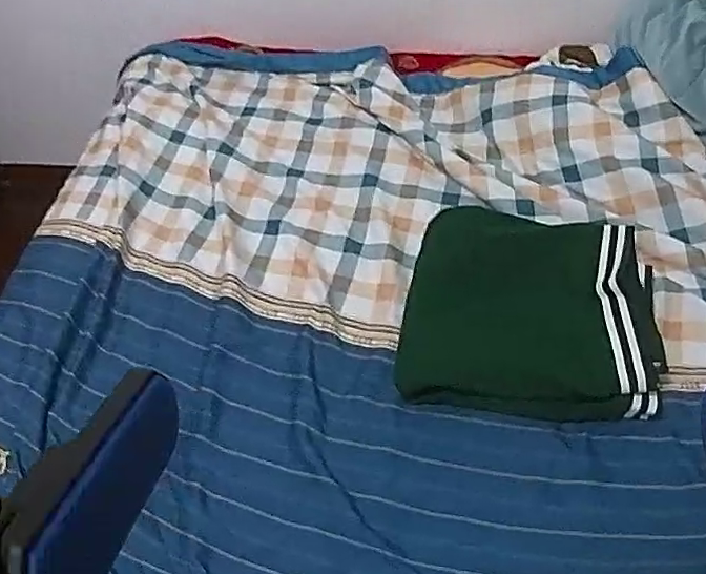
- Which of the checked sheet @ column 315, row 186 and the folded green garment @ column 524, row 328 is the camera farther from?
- Between the folded green garment @ column 524, row 328 and the checked sheet @ column 315, row 186, the one that lies farther from the camera is the checked sheet.
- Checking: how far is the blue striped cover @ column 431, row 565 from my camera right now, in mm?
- The depth of the blue striped cover @ column 431, row 565 is 615 millimetres.
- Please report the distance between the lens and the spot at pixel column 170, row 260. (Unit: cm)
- The camera is separated from the spot at pixel column 170, row 260 by 90.6 centimetres.
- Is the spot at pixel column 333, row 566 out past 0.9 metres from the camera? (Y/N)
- N
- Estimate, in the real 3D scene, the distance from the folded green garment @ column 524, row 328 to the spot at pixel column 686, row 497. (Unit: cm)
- The folded green garment @ column 524, row 328 and the spot at pixel column 686, row 497 sit about 27.2 centimetres from each other.
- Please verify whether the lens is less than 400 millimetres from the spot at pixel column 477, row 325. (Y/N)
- N
